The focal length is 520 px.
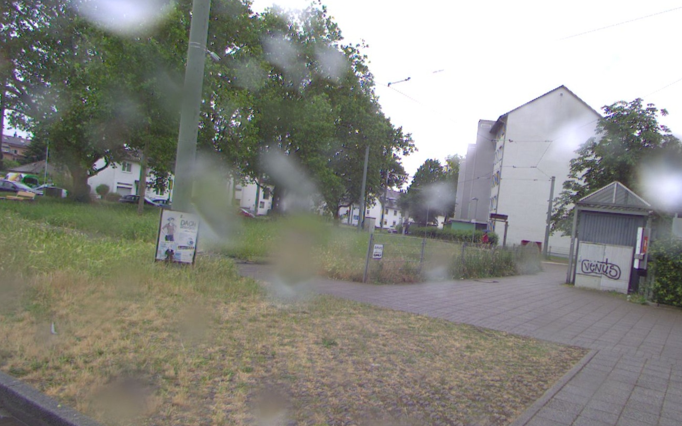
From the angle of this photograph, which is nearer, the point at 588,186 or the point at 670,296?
the point at 670,296

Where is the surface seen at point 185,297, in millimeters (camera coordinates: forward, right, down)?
(7635, -2191, 1166)

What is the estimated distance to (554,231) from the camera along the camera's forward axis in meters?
42.6

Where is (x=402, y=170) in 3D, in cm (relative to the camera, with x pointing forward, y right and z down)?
(6186, 753, -484)

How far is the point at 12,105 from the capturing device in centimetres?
3647

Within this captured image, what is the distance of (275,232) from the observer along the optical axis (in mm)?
21952

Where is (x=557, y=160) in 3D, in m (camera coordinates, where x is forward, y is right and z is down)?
(52.35, 22.81, -5.42)

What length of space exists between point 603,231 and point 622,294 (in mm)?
1981

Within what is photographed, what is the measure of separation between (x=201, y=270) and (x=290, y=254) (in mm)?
6953

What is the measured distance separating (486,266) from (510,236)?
3796 centimetres

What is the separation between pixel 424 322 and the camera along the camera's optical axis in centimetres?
767

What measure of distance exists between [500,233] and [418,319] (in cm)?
4794

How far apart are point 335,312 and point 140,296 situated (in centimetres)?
273

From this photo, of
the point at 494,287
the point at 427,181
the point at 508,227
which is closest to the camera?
the point at 494,287

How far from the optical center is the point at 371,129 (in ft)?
152

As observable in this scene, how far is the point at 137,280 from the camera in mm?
8345

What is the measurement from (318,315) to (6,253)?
454cm

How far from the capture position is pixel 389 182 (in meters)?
65.5

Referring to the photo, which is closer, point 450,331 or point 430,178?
point 450,331

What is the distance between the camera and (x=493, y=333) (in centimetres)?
730

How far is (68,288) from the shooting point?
745cm

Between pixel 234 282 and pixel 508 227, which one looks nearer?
pixel 234 282

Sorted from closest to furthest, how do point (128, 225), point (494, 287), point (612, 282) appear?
point (494, 287), point (612, 282), point (128, 225)
